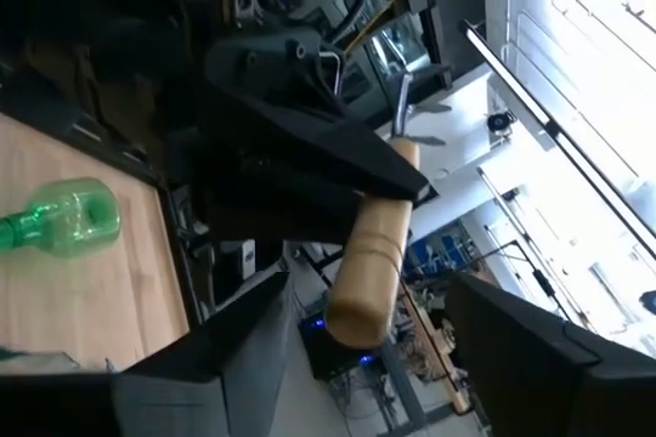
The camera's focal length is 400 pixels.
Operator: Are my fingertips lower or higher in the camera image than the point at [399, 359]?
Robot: In the camera image, the fingertips appear higher than the point at [399, 359].
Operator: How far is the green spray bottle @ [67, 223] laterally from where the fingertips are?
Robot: Laterally, the green spray bottle @ [67, 223] lies away from the gripper tips by 304 millimeters to the left.
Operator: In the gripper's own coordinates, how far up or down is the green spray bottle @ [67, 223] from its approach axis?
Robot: The up/down offset of the green spray bottle @ [67, 223] from the tool axis, in the tool frame, is 96 millimeters down.
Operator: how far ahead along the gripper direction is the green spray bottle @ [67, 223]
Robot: The gripper's remaining advance to be level with the green spray bottle @ [67, 223] is 294 millimeters.
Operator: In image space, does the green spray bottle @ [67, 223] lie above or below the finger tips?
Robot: In the photo, the green spray bottle @ [67, 223] is above the finger tips.
